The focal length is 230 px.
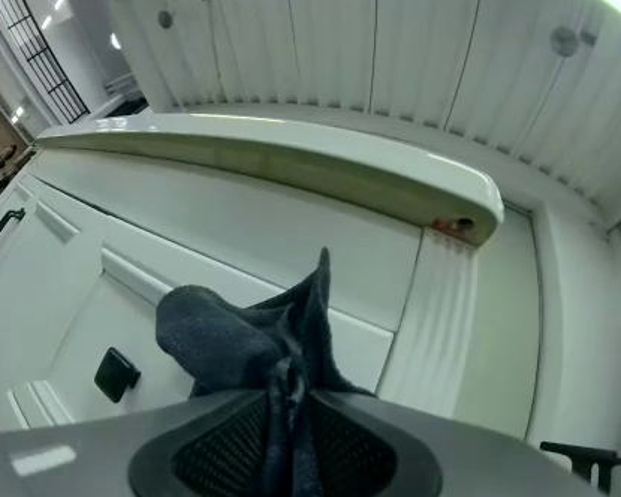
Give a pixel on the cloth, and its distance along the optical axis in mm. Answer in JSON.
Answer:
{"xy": [258, 336], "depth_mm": 104}

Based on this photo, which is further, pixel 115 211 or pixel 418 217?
pixel 115 211

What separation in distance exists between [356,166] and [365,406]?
0.499ft

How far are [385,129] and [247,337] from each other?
88.39 inches

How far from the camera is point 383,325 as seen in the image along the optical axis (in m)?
0.13

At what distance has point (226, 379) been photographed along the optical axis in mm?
96

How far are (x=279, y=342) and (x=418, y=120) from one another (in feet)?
7.85

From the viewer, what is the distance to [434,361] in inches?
4.67

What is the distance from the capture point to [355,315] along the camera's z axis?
0.14m

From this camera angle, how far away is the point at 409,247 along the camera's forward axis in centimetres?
16.5

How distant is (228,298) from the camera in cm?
13.8

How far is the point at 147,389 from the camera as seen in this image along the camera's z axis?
0.11 metres

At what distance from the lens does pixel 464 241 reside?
0.544ft

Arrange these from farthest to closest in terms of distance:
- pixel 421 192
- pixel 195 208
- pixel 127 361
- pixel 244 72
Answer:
pixel 244 72, pixel 195 208, pixel 421 192, pixel 127 361

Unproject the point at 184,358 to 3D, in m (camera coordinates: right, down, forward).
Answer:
(-0.066, 0.057, 0.099)

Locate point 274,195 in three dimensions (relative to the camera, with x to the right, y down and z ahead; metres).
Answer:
(-0.031, -0.047, 0.194)

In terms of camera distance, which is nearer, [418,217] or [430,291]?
[430,291]

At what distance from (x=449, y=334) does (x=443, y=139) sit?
2.26 meters
